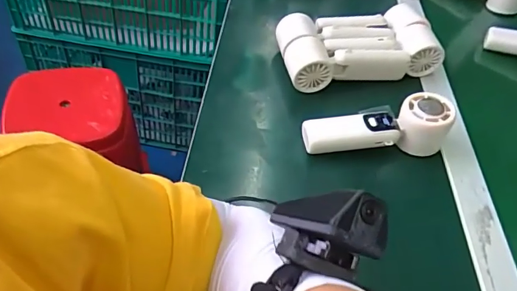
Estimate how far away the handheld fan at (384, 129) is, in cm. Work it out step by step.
Opposite edges: (307, 152), (455, 115)
Physical span ≈ 18.2 cm
Span in pixels = √((455 - 307)² + (152 - 115)²) = 153 px
Focal length ≈ 410 px
Distance from the camera = focal length · physical span / span in pixels = 410 · 18.2 / 153 = 48.8 cm
